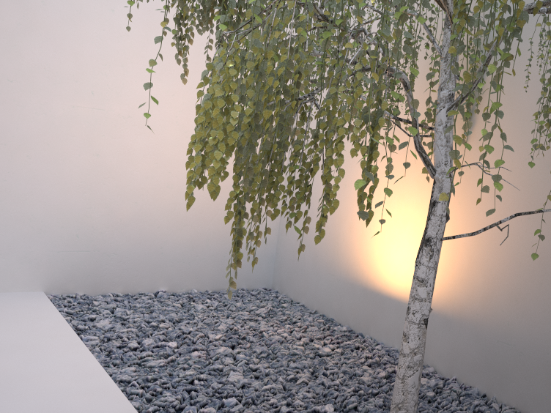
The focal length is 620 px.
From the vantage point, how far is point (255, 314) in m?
4.10

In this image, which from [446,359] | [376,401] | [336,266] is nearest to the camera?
[376,401]

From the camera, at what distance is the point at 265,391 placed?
109 inches

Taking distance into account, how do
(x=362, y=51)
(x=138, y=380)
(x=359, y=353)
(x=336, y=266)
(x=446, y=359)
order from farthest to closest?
(x=336, y=266) → (x=359, y=353) → (x=446, y=359) → (x=138, y=380) → (x=362, y=51)

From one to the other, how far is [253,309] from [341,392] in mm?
1472

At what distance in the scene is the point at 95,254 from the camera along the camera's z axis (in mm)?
4306

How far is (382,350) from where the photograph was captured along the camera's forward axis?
11.3ft

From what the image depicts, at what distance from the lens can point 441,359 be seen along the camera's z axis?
310 centimetres

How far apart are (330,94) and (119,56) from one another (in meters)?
2.85

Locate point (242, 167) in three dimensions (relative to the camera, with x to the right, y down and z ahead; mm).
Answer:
(-85, -105, 1759)

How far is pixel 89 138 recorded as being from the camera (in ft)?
13.8

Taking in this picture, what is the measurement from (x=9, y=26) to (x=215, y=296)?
1985mm

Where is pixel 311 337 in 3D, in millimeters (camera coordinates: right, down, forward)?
(218, 759, 3634)

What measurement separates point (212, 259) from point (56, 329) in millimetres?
1360

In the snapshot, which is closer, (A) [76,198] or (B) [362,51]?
(B) [362,51]

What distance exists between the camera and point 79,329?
3.56 m

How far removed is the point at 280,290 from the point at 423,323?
93.1 inches

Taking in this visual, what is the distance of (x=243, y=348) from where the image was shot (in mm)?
3354

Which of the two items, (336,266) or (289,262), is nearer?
(336,266)

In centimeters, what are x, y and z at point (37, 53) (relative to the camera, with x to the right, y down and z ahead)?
(-132, -86, 403)

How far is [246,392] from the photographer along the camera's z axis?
2.77 m

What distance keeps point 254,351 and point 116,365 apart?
2.13 feet

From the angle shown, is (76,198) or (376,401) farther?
(76,198)
